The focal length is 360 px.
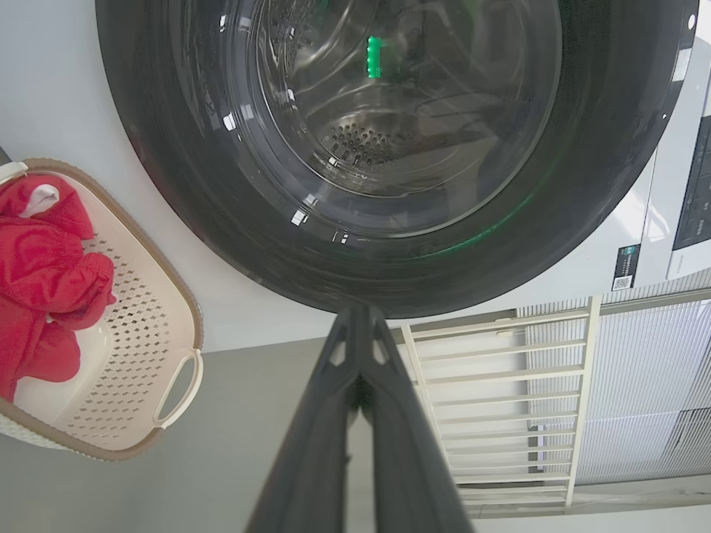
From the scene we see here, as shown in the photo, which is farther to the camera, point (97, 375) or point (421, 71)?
point (97, 375)

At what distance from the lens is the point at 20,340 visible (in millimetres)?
322

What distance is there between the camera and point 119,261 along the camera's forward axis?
0.45 metres

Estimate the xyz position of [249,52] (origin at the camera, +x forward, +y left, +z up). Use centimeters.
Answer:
(34.0, 10.2, 20.6)

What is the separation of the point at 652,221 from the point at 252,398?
803 mm

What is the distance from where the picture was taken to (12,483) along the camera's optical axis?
14.58 inches

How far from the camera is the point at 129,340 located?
501 mm

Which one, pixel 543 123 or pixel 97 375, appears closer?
pixel 543 123

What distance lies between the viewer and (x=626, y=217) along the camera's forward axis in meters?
0.38

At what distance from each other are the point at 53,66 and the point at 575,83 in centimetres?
48.7

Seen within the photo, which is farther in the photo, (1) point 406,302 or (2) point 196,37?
(1) point 406,302

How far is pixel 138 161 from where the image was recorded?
38.8 cm

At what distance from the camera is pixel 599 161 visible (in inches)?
12.08

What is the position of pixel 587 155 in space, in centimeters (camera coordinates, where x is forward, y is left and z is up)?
(31.0, -20.6, 9.9)

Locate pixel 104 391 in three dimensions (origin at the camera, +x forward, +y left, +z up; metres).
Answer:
(0.453, 0.317, -0.159)

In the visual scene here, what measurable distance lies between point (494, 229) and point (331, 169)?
0.617 feet

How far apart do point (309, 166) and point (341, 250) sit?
0.10 m

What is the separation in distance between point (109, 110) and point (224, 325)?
0.31m

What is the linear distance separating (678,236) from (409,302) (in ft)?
1.02

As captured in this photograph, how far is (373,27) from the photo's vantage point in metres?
0.33

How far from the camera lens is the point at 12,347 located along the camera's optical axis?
314 millimetres
